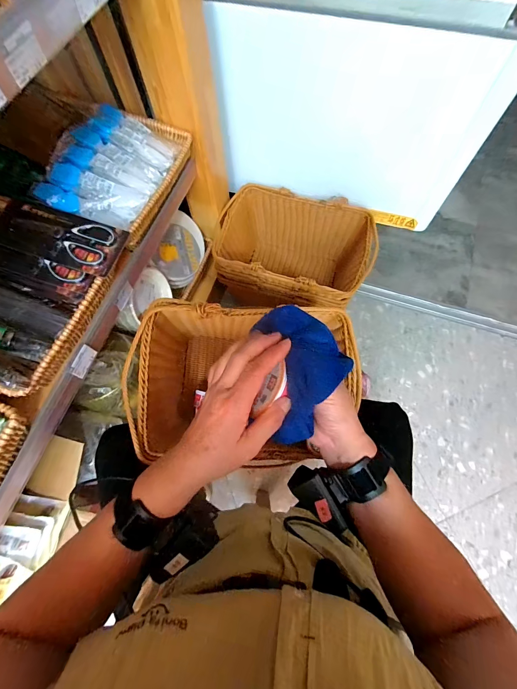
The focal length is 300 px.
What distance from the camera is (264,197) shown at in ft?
3.57

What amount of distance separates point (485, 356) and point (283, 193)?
3.261 feet

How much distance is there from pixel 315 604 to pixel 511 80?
1022 millimetres

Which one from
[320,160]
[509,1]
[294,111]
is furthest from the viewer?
[320,160]

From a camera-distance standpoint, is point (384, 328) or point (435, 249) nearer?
point (384, 328)

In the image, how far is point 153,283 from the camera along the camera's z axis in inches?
38.99

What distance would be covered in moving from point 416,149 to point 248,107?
51.3 centimetres

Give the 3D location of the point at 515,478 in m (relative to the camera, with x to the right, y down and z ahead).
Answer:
(0.869, 0.455, 1.031)

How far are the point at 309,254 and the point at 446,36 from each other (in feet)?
2.23

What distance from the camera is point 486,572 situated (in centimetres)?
91.7

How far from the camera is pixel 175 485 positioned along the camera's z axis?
0.883 ft

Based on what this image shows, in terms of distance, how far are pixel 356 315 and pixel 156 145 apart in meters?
0.91

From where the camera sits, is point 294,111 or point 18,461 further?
point 294,111

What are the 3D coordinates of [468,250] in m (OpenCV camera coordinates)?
(1.028, -0.460, 1.491)

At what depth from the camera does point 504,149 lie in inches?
70.32

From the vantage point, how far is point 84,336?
2.048ft

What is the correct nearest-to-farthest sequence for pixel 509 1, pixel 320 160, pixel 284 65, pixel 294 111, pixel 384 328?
pixel 509 1
pixel 284 65
pixel 294 111
pixel 320 160
pixel 384 328

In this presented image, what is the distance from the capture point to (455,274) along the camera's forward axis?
1.40 meters

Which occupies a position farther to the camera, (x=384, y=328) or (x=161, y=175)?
(x=384, y=328)

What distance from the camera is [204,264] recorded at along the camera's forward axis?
1.09 meters

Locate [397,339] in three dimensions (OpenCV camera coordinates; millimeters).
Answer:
(560, -21, 1224)

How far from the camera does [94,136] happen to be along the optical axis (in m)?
0.69

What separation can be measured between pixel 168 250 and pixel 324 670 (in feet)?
3.43
